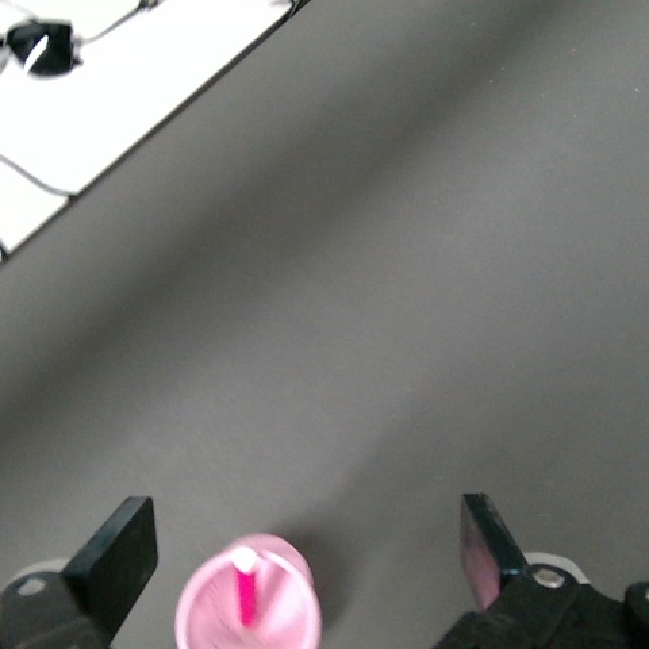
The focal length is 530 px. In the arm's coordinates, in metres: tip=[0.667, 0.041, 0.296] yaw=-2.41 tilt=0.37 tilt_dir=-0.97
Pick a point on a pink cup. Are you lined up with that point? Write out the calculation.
Pink cup: pixel (279, 625)
Where the gripper would land: (315, 498)
Gap right in the picture ≈ -0.028 m
Gap up in the picture ≈ -0.091 m
Picture right, in the arm's axes = (cos(yaw), sin(yaw)) = (cos(-2.41), sin(-2.41)) = (-0.744, -0.668)
Picture up, in the arm's axes = (-sin(yaw), cos(yaw)) = (0.668, -0.744)
Move = gap right × picture right + gap up × picture up = -0.028 × (-0.744, -0.668) + (-0.091) × (0.668, -0.744) = (-0.040, 0.086) m
Target = tip + move = (0.667, 0.041) + (-0.040, 0.086) = (0.627, 0.127) m
Length of the move = √((-0.040)² + 0.086²) = 0.095 m
Lined up (within 0.02 m)? 0.095 ≥ 0.02, so no
